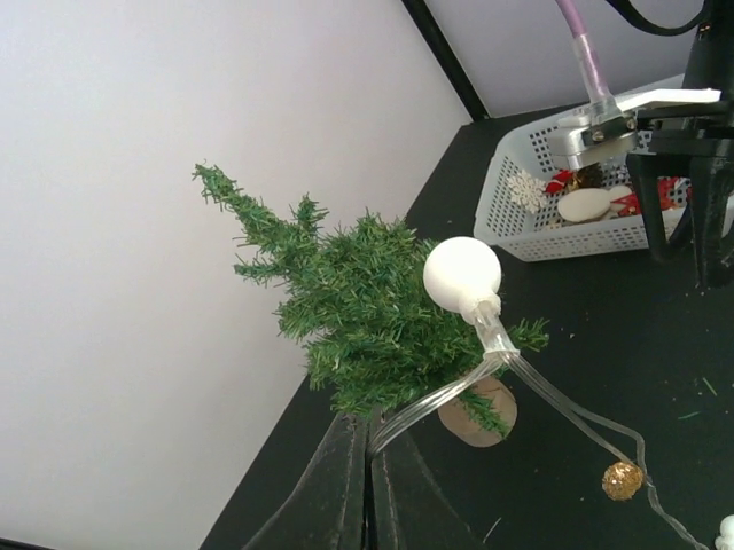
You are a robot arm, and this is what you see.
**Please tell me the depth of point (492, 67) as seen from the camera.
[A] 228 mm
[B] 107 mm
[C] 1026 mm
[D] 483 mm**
C

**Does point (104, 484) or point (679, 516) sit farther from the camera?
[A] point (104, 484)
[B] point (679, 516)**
A

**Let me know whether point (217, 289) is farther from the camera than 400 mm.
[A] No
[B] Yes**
B

